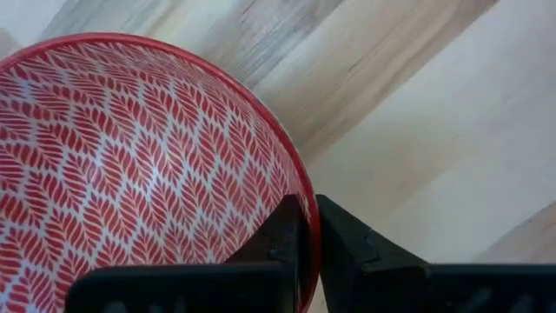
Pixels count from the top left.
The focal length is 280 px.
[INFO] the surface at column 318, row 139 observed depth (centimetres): 15
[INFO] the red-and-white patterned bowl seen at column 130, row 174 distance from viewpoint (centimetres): 13
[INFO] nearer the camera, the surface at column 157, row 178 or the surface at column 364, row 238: surface at column 364, row 238
